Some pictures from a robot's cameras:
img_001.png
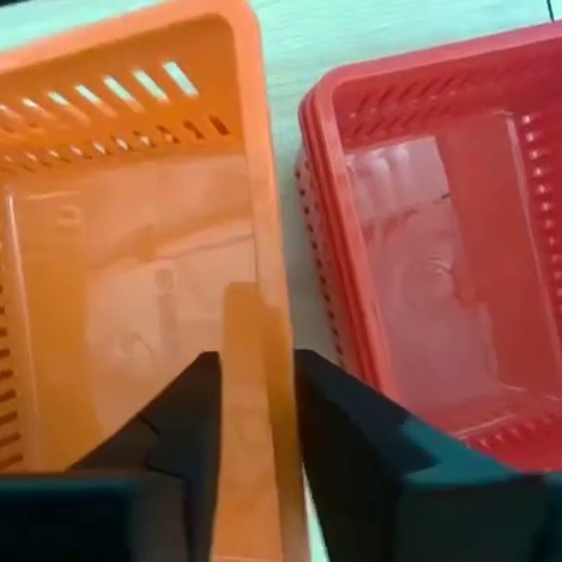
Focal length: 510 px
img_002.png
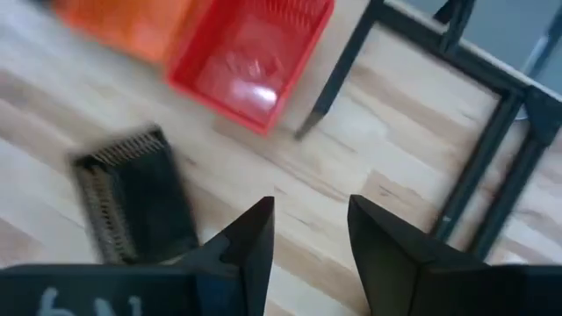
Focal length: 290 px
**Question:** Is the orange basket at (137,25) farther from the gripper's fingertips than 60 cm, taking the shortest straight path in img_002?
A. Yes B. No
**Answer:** B. No

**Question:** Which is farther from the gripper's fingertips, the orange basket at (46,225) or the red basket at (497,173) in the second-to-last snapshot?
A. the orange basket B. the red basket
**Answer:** B. the red basket

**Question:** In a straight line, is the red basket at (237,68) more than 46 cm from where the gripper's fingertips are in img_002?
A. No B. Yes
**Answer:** A. No

